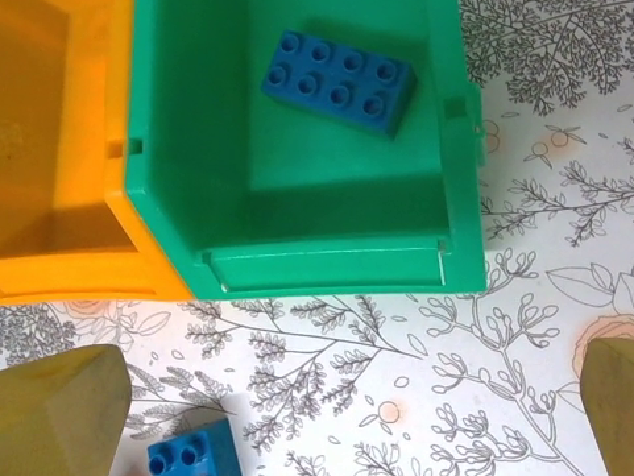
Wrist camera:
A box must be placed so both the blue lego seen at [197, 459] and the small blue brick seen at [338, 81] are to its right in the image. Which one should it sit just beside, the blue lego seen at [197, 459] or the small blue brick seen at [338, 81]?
the blue lego
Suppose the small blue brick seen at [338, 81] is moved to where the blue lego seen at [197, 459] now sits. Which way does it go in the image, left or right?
left
